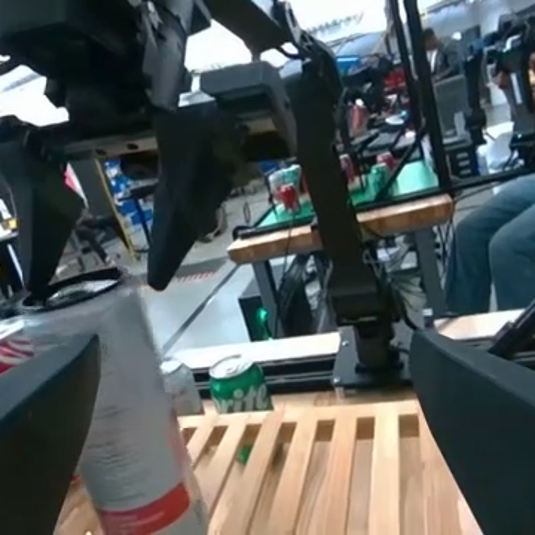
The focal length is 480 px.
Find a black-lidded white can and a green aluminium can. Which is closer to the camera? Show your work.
Black-lidded white can: pixel (138, 477), depth ≈ 21.0 cm
Green aluminium can: pixel (237, 378), depth ≈ 54.8 cm
Comparison: 21.0 < 54.8
Closer to the camera: black-lidded white can
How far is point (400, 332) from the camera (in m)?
0.68
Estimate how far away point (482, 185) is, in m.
1.76
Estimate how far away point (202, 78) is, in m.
0.21
